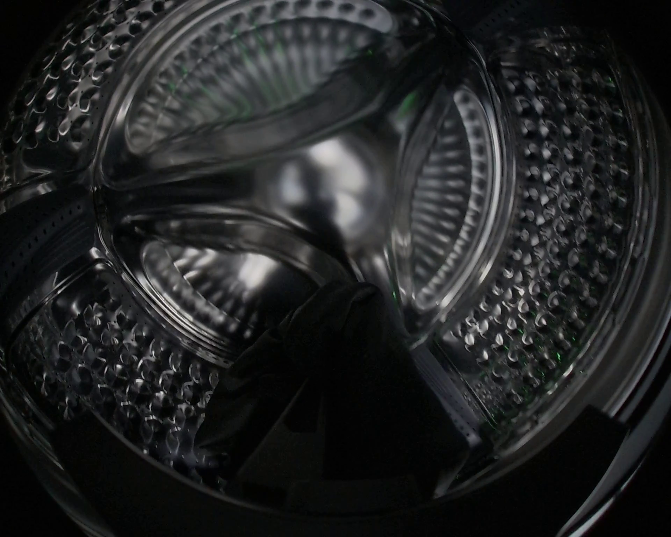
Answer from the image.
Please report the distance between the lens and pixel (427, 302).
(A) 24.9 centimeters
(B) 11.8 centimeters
A
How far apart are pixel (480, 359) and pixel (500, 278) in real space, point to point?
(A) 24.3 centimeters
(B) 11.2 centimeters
B
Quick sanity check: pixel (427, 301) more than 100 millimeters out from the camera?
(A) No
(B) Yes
B
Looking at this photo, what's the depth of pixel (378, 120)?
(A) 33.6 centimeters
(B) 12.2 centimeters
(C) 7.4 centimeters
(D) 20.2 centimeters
B
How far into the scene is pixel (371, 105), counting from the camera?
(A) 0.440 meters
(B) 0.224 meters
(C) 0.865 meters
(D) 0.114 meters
D
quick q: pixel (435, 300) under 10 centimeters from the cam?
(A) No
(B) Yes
A
